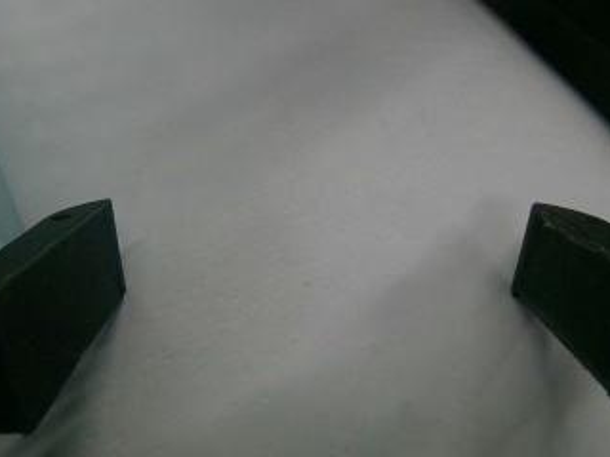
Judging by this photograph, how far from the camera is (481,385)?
90 millimetres

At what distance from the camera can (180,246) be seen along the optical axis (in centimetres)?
9.8

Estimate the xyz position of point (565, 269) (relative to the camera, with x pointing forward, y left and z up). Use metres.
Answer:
(0.074, -0.046, -0.007)

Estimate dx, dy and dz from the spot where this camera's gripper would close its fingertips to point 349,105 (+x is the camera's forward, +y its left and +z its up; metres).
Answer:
(0.007, -0.006, 0.042)

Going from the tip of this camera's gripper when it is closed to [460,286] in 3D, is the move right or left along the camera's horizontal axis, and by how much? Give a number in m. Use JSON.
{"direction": "right", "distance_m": 0.030}

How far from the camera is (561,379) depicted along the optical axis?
9.1 centimetres

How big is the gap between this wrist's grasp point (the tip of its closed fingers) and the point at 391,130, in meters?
0.039

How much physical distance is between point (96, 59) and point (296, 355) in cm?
10.5

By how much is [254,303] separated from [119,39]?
9.5 centimetres

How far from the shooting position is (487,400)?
8.8 centimetres

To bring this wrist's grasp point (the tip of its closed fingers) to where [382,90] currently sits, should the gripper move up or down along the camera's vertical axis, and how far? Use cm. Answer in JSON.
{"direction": "up", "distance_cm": 4.7}

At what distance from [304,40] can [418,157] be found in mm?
53

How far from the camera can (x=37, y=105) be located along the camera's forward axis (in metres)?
0.113

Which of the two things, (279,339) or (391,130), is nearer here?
(279,339)

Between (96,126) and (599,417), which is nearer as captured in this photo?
(599,417)

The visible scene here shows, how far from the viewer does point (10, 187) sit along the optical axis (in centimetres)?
10.0

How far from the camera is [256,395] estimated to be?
0.282 ft

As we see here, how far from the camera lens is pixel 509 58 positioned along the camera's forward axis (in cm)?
13.1

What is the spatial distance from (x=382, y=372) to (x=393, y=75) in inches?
3.39

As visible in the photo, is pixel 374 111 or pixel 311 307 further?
pixel 374 111

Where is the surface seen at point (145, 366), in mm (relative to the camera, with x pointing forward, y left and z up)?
(87, 34, -30)

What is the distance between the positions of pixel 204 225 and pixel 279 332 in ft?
0.105

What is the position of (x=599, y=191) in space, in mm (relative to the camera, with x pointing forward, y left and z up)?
(113, -79, 10)

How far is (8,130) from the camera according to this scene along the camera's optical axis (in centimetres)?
10.9

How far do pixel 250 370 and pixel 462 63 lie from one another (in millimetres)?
110
